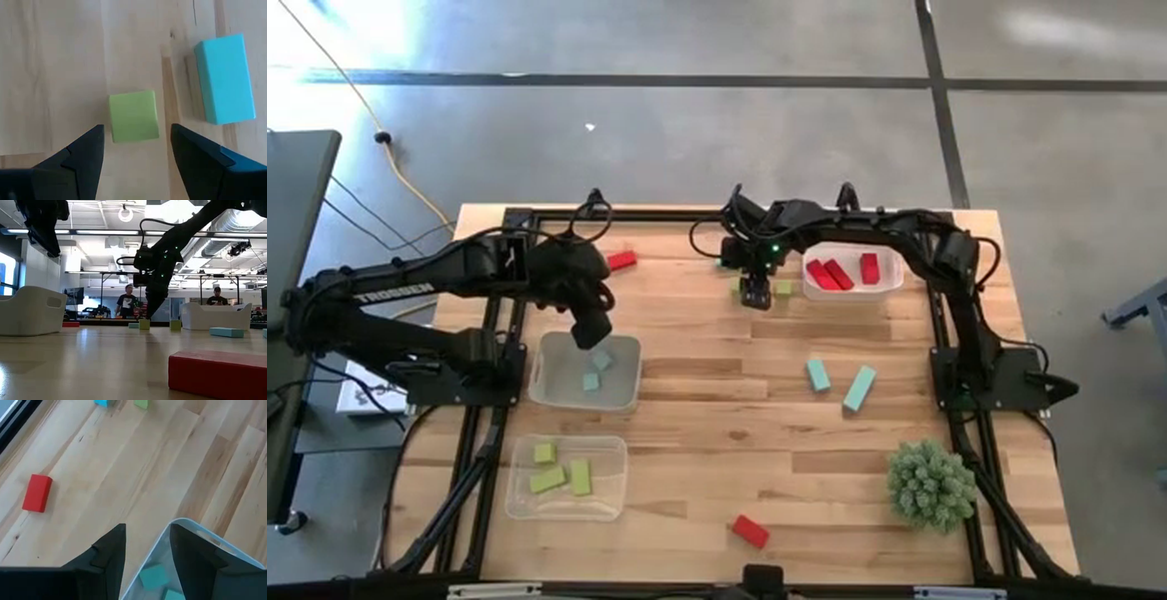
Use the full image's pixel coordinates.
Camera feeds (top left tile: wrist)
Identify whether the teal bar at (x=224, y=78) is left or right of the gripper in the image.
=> Right
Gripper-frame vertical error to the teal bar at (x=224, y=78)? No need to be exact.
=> 1 inch up
